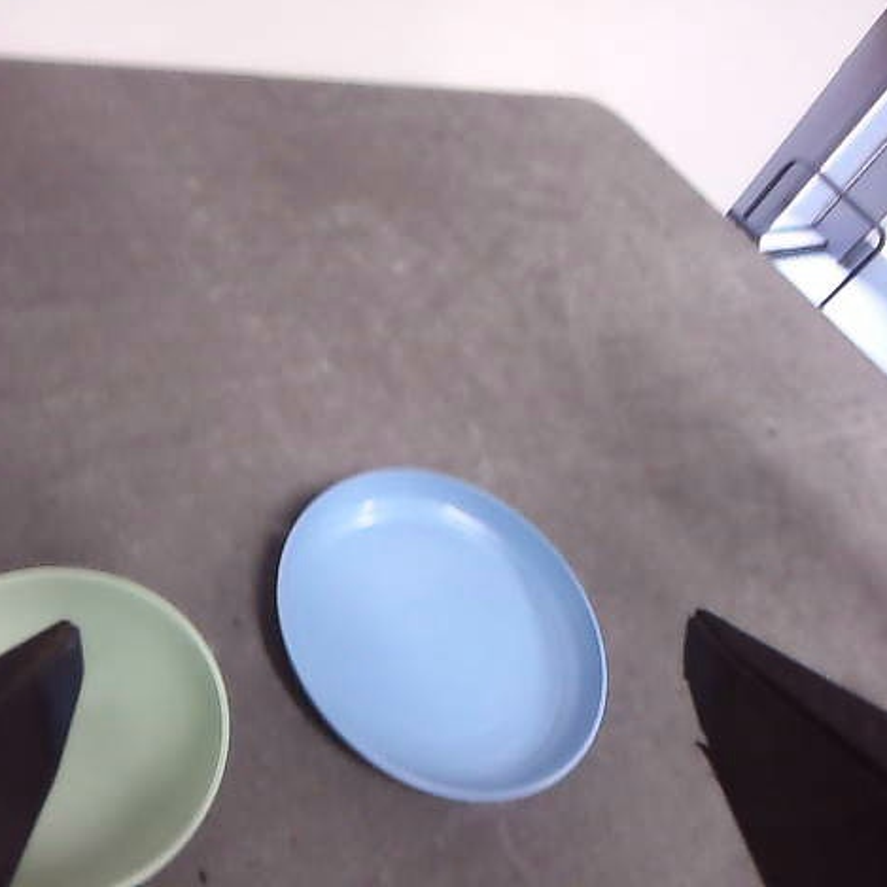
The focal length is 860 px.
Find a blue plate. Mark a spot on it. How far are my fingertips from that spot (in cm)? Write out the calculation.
Where the fingertips would meet: at (393, 639), depth ≈ 12.3 cm
Blue plate: at (441, 630), depth ≈ 48.7 cm
Forward = object depth - fingertip depth = 48.7 - 12.3 = 36.4 cm
Right of the fingertips ≈ 3.0 cm
Down from the fingertips ≈ 8.2 cm
Distance = sqrt(forward^2 + right^2 + down^2) = sqrt(36.4^2 + 3.0^2 + 8.2^2) = 37.4 cm
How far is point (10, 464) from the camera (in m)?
0.462
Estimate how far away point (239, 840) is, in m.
0.386
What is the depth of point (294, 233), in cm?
69.8
